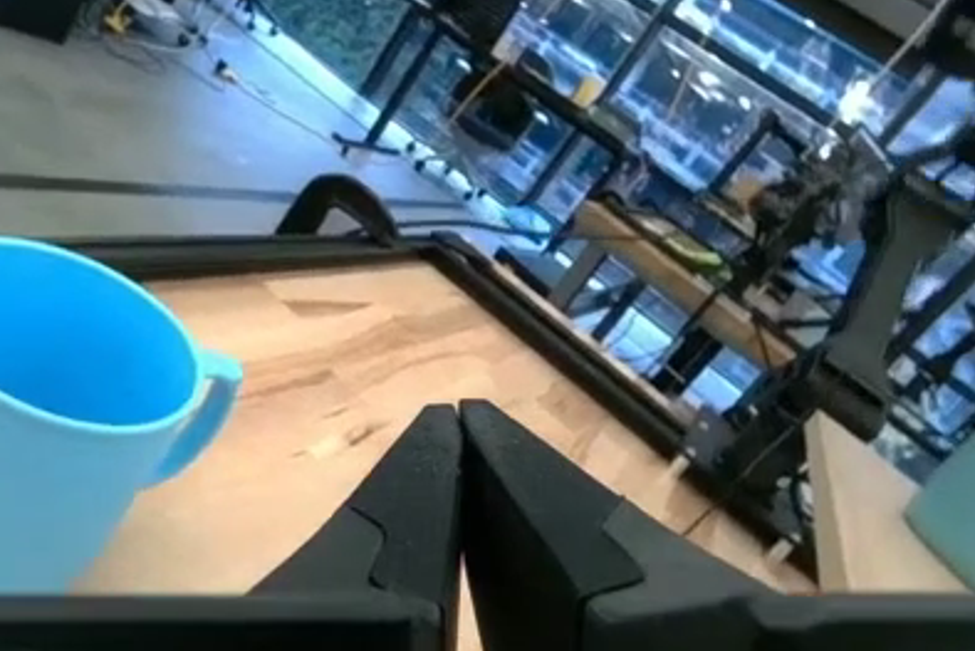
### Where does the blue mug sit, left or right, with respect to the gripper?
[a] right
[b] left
b

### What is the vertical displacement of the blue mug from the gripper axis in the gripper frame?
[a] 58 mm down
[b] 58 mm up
a

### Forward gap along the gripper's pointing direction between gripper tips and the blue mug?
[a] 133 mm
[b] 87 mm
b

